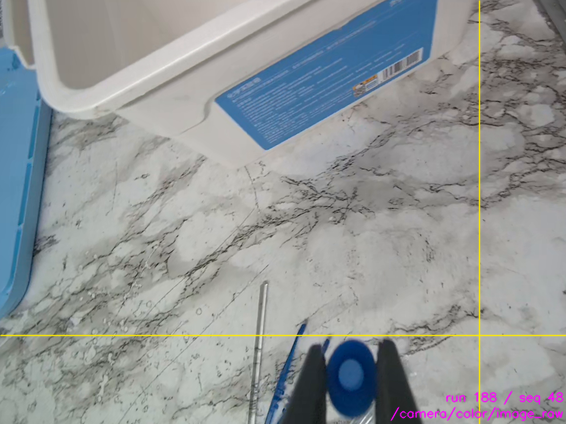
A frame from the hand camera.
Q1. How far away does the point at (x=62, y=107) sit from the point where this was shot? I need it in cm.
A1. 19.7 cm.

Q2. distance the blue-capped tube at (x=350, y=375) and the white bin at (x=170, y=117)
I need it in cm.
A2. 19.8 cm.

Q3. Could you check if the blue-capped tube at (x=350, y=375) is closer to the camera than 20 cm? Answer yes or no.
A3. Yes.

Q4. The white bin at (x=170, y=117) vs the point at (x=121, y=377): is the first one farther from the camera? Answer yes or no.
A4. No.

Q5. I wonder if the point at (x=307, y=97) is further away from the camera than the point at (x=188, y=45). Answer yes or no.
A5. Yes.

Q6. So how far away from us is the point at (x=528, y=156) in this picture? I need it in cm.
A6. 25.5 cm.

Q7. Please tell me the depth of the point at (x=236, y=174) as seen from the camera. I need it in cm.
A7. 35.4 cm.

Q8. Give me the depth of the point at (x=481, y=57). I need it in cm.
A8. 28.7 cm.

